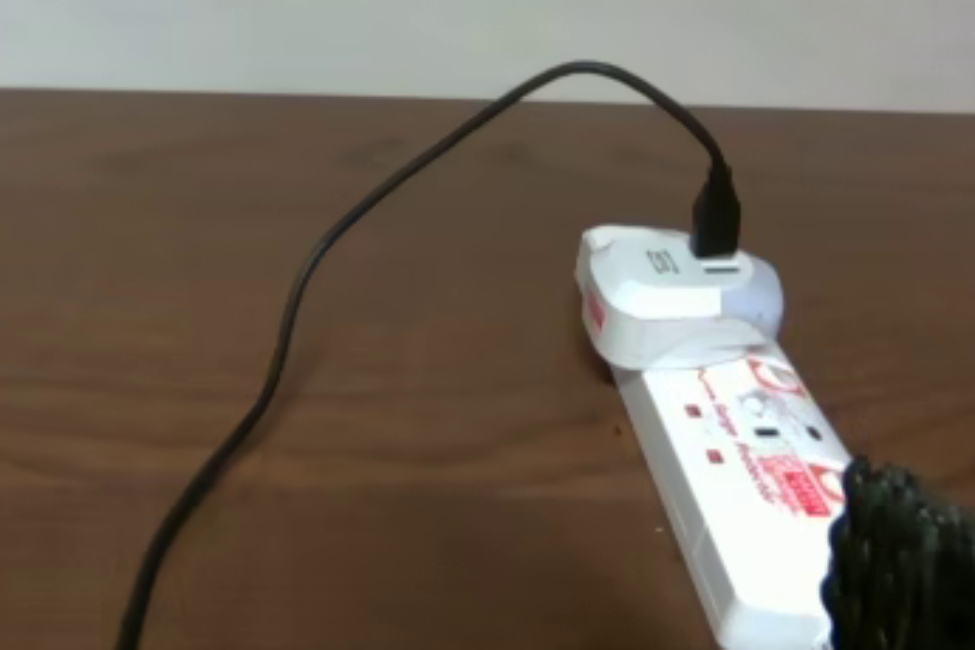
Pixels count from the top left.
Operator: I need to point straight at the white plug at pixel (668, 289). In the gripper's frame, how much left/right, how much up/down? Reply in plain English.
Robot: The in-plane displacement from the gripper axis to the white plug at pixel (668, 289) amounts to 10.8 cm to the right and 8.1 cm down.
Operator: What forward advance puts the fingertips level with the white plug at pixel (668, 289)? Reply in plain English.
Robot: The white plug at pixel (668, 289): 22.1 cm.
